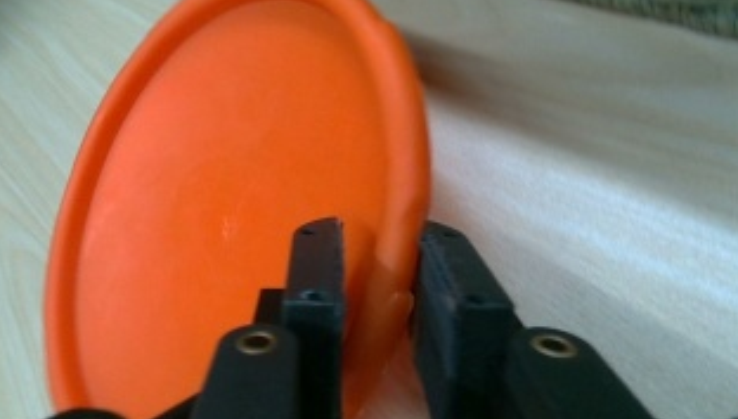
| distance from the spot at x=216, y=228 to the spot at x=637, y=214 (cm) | 11.3 |
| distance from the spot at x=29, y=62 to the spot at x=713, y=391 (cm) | 34.2 |
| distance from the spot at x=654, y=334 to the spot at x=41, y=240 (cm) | 21.8 |
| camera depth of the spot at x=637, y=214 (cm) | 11.9 |
